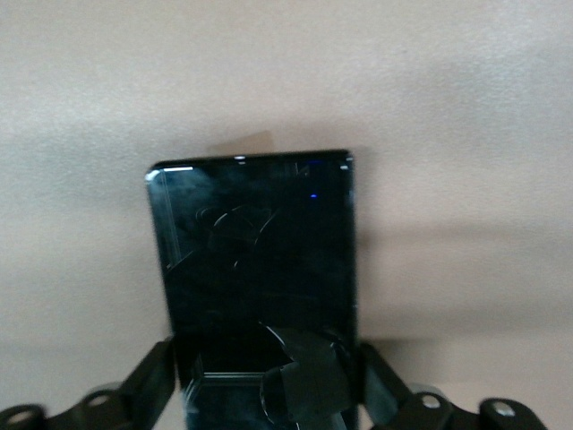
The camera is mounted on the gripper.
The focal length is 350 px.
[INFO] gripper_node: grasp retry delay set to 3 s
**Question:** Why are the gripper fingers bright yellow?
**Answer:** They aren't yellow; they're black.

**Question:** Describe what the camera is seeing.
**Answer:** A glossy black rectangular object, possibly a phone or a case, is between two black gripper fingers. Its shiny front shows reflections and a small blue light. Behind it is a plain, pale beige surface with soft shadows.

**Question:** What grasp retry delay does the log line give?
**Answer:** 3 s

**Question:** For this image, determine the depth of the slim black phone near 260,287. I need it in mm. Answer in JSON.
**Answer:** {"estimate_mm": 123}

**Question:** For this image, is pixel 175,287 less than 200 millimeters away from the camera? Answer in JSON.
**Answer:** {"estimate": true}

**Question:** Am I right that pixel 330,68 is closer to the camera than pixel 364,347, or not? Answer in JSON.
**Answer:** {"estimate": true}

